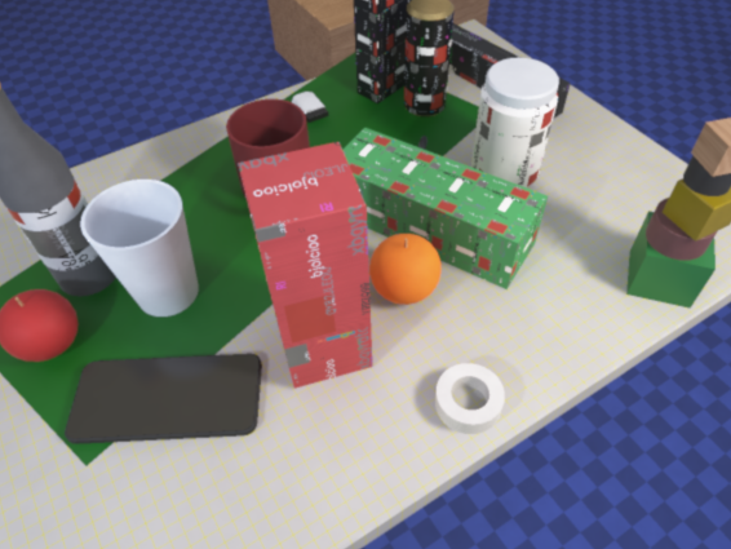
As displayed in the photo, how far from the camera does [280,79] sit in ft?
7.369

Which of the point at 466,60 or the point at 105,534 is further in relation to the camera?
the point at 466,60

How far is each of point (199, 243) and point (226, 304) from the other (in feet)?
0.294

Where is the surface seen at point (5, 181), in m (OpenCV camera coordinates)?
(-0.289, -0.075, 0.495)

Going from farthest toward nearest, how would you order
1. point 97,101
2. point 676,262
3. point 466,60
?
point 97,101, point 466,60, point 676,262

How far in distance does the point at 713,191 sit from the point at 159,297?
1.574ft

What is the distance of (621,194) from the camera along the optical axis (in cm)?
67.6

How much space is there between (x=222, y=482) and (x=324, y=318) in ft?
0.508

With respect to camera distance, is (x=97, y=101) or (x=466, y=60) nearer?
(x=466, y=60)

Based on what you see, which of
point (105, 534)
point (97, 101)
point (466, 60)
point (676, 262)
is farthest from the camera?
point (97, 101)

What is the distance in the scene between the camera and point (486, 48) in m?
0.788

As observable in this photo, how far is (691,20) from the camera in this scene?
2.427m

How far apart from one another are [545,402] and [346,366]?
173 mm

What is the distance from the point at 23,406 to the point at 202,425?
163 millimetres

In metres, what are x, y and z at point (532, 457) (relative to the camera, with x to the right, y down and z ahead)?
(0.361, 0.396, 1.316)

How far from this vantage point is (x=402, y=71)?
0.795m

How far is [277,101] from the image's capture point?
0.664 m

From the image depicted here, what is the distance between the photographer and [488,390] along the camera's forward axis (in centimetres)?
50.9

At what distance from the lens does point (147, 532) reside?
1.514ft

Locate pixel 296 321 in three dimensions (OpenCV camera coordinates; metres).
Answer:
(-0.052, 0.035, 0.461)

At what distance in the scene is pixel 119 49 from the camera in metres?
2.404

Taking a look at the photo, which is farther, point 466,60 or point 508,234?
point 466,60

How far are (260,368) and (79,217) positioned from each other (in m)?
0.211
